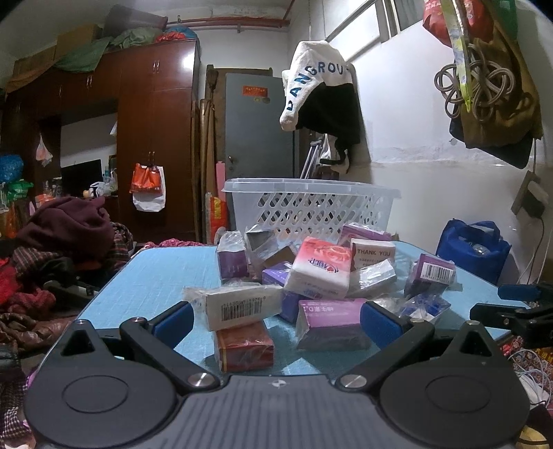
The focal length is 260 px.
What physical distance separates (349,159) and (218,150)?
1653mm

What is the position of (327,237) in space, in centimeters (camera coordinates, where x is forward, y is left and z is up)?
(38.7, -7.8, 1.1)

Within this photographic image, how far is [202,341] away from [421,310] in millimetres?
200

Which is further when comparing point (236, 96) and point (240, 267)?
point (236, 96)

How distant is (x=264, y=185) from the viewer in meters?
0.342

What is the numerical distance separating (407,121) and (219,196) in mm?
2153

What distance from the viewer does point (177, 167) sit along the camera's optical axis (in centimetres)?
224.7

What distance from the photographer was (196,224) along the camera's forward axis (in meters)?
2.473

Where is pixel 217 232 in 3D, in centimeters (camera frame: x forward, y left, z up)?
(263.2, 61.3, 12.9)

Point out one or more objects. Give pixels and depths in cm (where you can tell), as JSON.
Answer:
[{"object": "purple pack", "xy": [328, 319], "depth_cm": 18.7}, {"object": "white barcoded box", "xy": [241, 305], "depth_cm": 19.2}, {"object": "blue table", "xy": [162, 269], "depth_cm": 37.1}, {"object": "dark red box", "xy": [243, 347], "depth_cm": 17.3}, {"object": "white slotted basket", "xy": [311, 189], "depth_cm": 34.5}, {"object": "full blue shopping bag", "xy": [474, 249]}]

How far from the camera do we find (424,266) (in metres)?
0.243

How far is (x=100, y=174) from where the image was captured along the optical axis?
7.497 ft

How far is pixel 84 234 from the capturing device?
74.1cm

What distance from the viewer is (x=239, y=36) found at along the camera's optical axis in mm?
2415

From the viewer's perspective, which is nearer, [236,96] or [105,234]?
[105,234]

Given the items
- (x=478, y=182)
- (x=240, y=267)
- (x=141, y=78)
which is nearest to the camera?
(x=240, y=267)

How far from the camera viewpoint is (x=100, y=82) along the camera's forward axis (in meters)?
1.782

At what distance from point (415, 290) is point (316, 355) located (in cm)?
13.3
